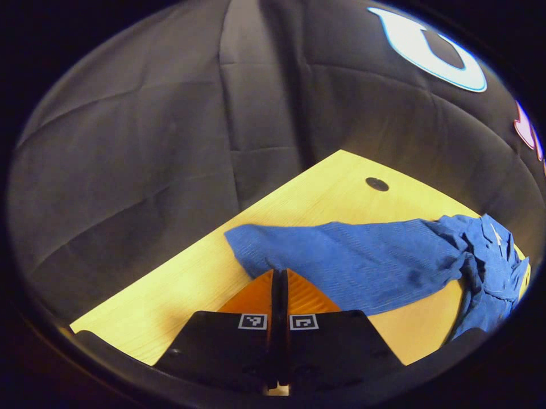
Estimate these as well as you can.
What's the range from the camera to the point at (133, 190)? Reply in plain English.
Roughly 38.5 centimetres from the viewpoint.
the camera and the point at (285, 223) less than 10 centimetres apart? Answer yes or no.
no
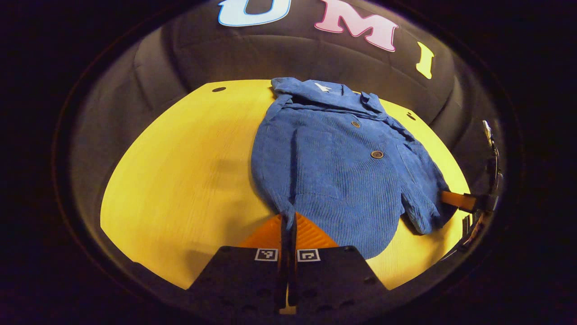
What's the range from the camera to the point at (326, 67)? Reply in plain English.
Roughly 46.0 centimetres from the viewpoint.
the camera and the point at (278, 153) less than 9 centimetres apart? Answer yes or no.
no
